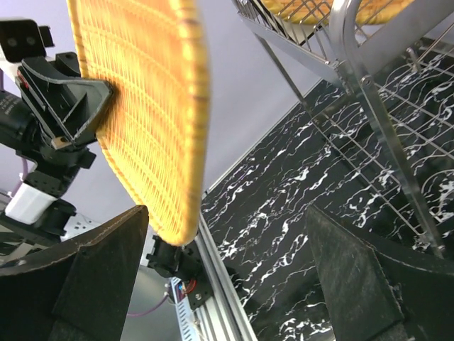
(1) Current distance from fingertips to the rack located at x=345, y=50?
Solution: 5.4in
